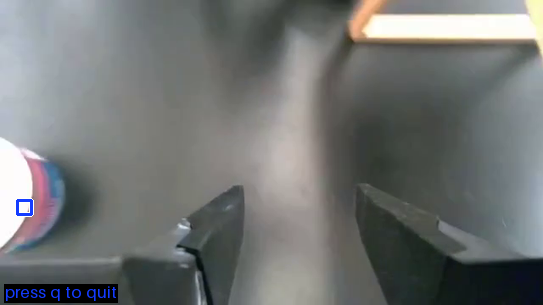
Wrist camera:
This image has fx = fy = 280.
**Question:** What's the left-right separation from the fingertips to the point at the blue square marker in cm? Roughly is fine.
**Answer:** 16 cm to the left

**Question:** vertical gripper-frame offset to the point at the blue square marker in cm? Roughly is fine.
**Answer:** 4 cm down

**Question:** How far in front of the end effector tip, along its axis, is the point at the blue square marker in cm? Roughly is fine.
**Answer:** 5 cm

